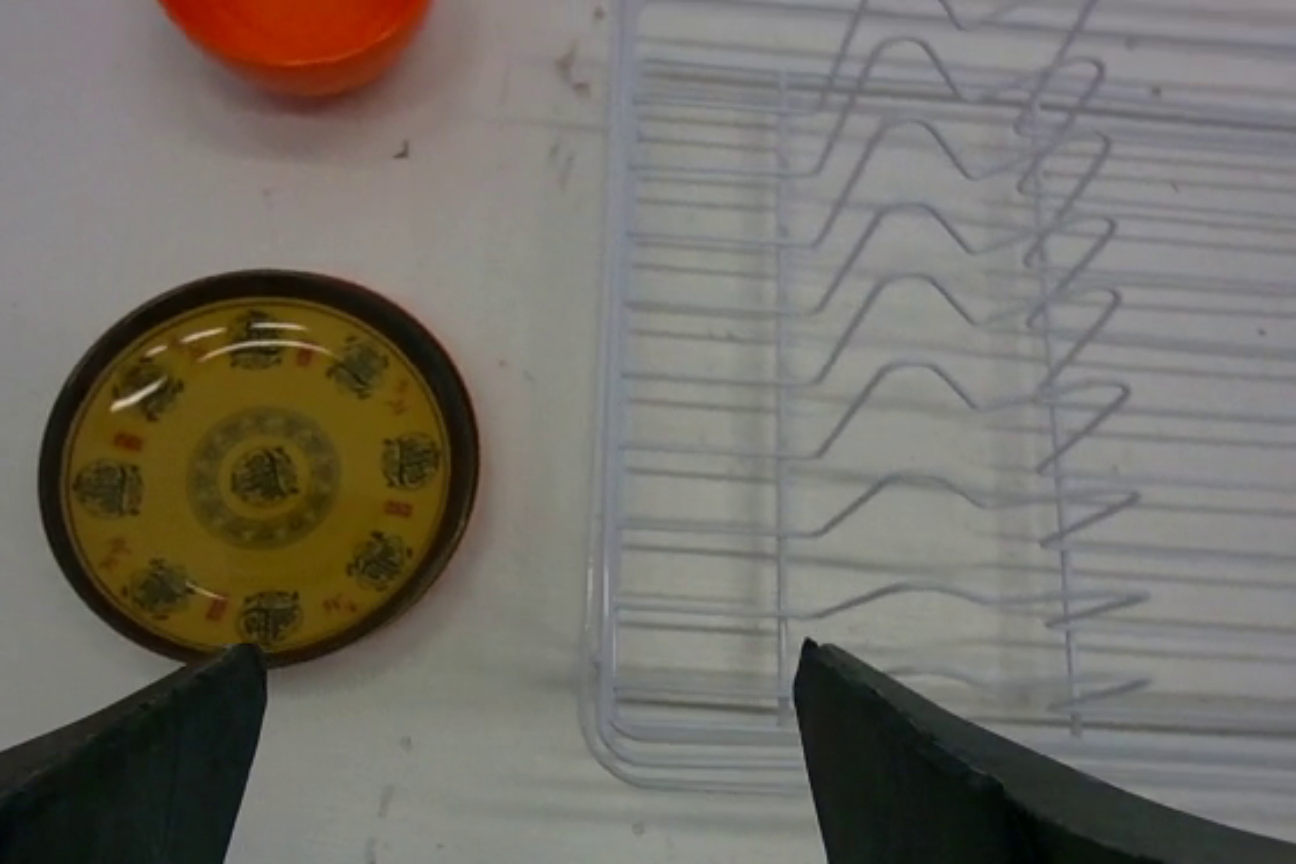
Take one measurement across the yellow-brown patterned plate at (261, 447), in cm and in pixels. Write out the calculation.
Actual size ≈ 15.3 cm
Edge pixels: (40, 468), (477, 468)
Size in pixels = 477 - 40 = 437 px
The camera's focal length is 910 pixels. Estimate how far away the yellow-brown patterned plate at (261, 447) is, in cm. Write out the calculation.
Depth = focal length · actual size / size in pixels = 910 · 15.3 / 437 = 31.9 cm
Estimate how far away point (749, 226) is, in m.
0.39
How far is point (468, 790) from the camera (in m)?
0.34
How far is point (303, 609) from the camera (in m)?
0.32
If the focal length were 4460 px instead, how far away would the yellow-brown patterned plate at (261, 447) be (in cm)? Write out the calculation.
Depth = focal length · actual size / size in pixels = 4460 · 15.3 / 437 = 156.2 cm
